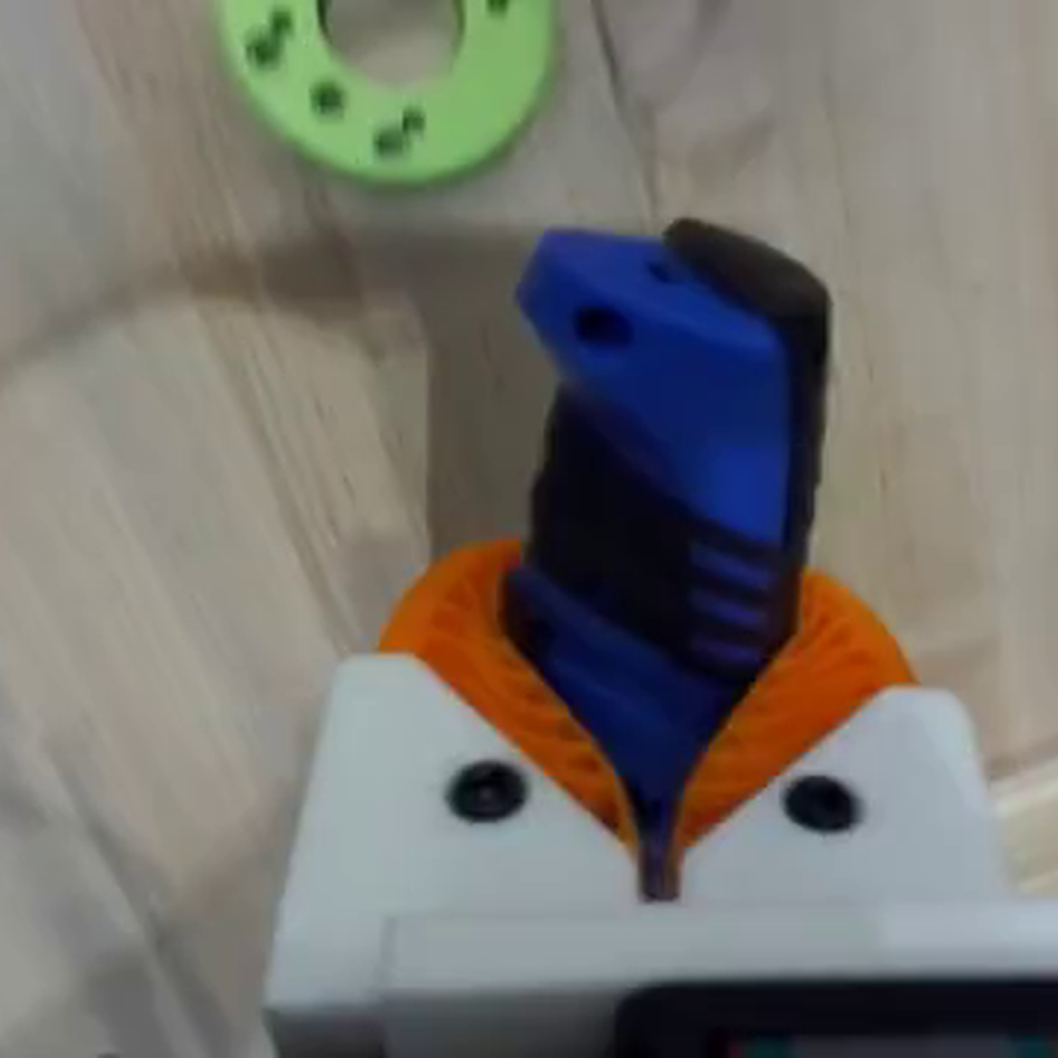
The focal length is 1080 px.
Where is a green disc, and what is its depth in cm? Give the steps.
Position in the image: (401, 133)
Opposite edges: (248, 92), (542, 92)
Apparent span = 542 − 248 = 294 px
Real span ≈ 7.7 cm
Distance from the camera = focal length × real span ÷ apparent span = 1080 × 7.7 ÷ 294 = 28.3 cm
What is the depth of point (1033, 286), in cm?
37.0
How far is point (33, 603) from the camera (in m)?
0.315
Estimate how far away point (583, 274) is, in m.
0.158
